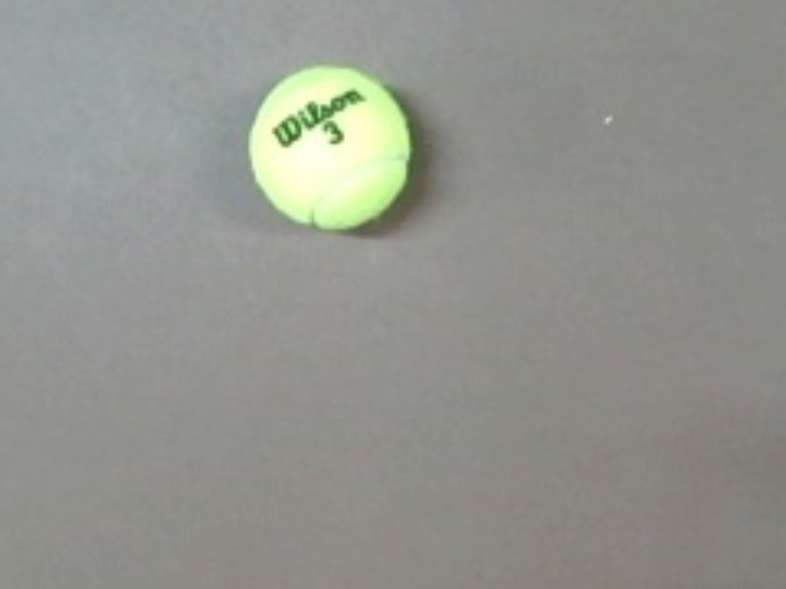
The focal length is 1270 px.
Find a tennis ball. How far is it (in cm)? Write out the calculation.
Pixel: (329, 145)
Edges: (329, 67), (329, 227)
Size in pixels = 227 − 67 = 160 px
True size ≈ 6.6 cm
Depth = focal length × true size ÷ size in pixels = 1270 × 6.6 ÷ 160 = 52.4 cm
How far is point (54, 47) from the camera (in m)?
0.586
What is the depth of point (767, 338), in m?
0.584
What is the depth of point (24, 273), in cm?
60.5
